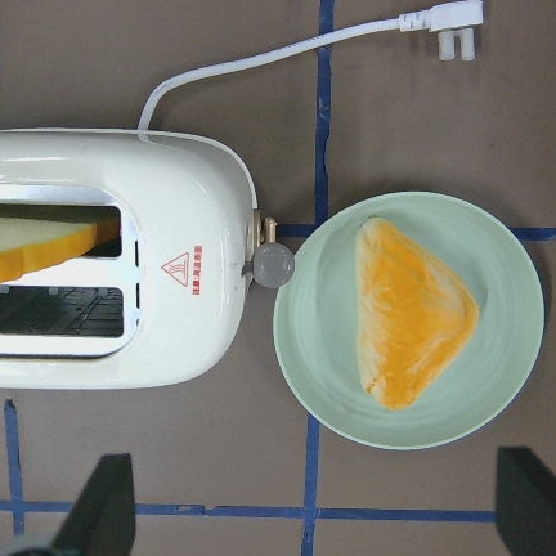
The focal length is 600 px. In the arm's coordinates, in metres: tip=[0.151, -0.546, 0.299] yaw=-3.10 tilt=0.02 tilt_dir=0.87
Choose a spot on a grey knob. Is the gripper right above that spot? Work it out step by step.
Grey knob: pixel (273, 260)
Spot straight below the gripper: (289, 276)
Error right in the image ≈ -0.011 m
Error up in the image ≈ 0.030 m
Image right, in the arm's axes = (cos(yaw), sin(yaw)) = (cos(-3.10), sin(-3.10)) = (-0.999, -0.042)
Image up, in the arm's axes = (-sin(yaw), cos(yaw)) = (0.042, -0.999)
Move = error right × image right + error up × image up = -0.011 × (-0.999, -0.042) + 0.030 × (0.042, -0.999) = (0.012, -0.030) m
New position = tip + move = (0.151, -0.546) + (0.012, -0.030) = (0.163, -0.576) m
Length of the move = √(0.012² + (-0.030)²) = 0.032 m
Lined up (within 0.02 m)? 0.032 ≥ 0.02, so no
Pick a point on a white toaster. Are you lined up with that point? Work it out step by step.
White toaster: pixel (142, 312)
Spot straight below the gripper: (289, 276)
Error right in the image ≈ -0.077 m
Error up in the image ≈ 0.009 m (measured parallel to the ground, though from here the point appears below the landing spot)
Image right, in the arm's axes = (cos(yaw), sin(yaw)) = (cos(-3.10), sin(-3.10)) = (-0.999, -0.042)
Image up, in the arm's axes = (-sin(yaw), cos(yaw)) = (0.042, -0.999)
Move = error right × image right + error up × image up = -0.077 × (-0.999, -0.042) + 0.009 × (0.042, -0.999) = (0.077, -0.006) m
New position = tip + move = (0.151, -0.546) + (0.077, -0.006) = (0.228, -0.552) m
Length of the move = √(0.077² + (-0.006)²) = 0.077 m
Lined up (within 0.02 m)? 0.077 ≥ 0.02, so no
